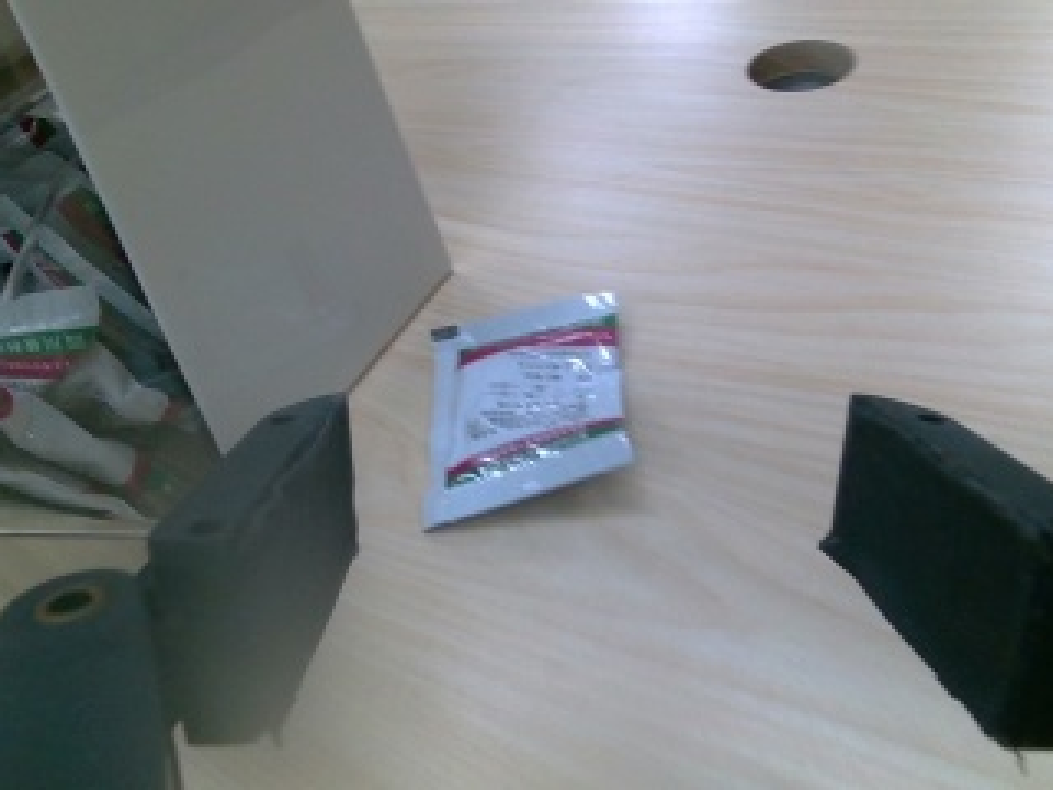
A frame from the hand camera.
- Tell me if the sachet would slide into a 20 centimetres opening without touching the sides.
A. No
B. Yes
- B.
